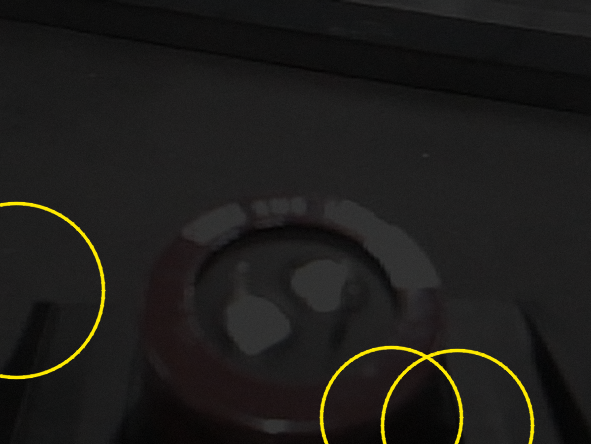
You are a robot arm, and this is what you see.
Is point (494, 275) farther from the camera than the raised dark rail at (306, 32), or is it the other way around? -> The raised dark rail at (306, 32)
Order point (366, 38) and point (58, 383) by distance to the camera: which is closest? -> Point (58, 383)
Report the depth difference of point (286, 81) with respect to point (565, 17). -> -14.4 cm
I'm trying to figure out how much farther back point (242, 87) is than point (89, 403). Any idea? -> 81.9 cm
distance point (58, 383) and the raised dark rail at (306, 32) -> 84.6 cm
